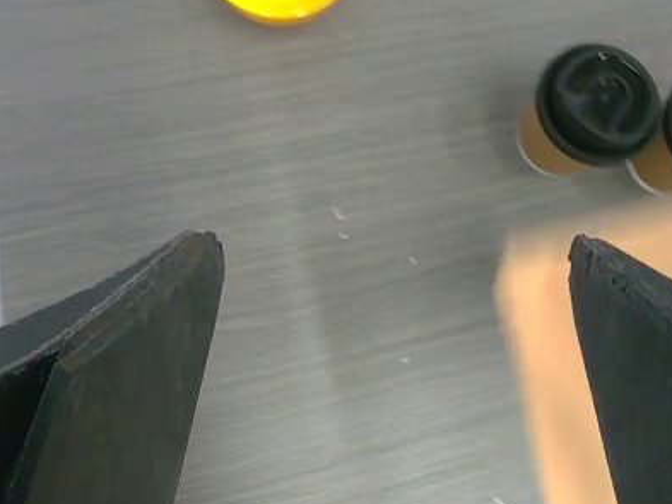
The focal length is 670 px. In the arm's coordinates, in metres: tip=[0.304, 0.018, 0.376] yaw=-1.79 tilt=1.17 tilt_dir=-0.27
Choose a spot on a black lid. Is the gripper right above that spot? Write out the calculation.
Black lid: pixel (599, 106)
Spot straight below the gripper: (340, 329)
Error right in the image ≈ 0.166 m
Error up in the image ≈ 0.142 m
Image right, in the arm's axes = (cos(yaw), sin(yaw)) = (cos(-1.79), sin(-1.79)) = (-0.217, -0.976)
Image up, in the arm's axes = (-sin(yaw), cos(yaw)) = (0.976, -0.217)
Move = error right × image right + error up × image up = 0.166 × (-0.217, -0.976) + 0.142 × (0.976, -0.217) = (0.103, -0.193) m
Target = tip + move = (0.304, 0.018) + (0.103, -0.193) = (0.407, -0.175) m
Distance to move = √(0.103² + (-0.193)²) = 0.219 m
Lined up (within 0.02 m)? 0.219 ≥ 0.02, so no
